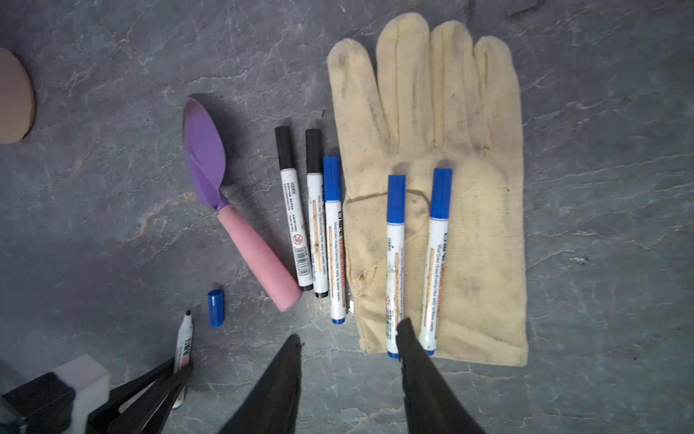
Query: Should a hand pushing the pink handle toward the gripper rest on its left side, camera's view?
Result: yes
Query: If this photo were mirrored horizontally, on which side of the gripper would the pink handle appear, right or left?
Result: right
Query: In a top-to-bottom list of what's in the photo, would the pink handle be placed ahead of the blue pen cap near 331,161?
Result: no
